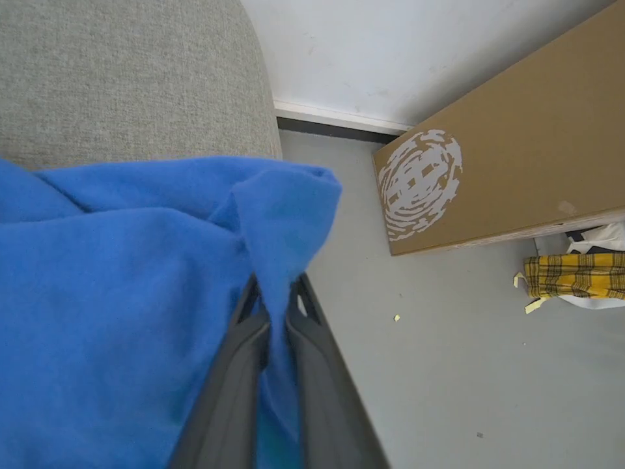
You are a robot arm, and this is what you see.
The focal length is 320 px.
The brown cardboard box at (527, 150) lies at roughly 50 cm from the camera.
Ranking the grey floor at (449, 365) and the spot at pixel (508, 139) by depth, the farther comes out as the grey floor at (449, 365).
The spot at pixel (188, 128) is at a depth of 19 cm.
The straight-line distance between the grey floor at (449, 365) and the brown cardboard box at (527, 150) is 48 cm.
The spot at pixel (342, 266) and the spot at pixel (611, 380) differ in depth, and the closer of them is the spot at pixel (342, 266).
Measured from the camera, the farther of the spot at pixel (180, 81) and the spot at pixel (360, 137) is the spot at pixel (360, 137).
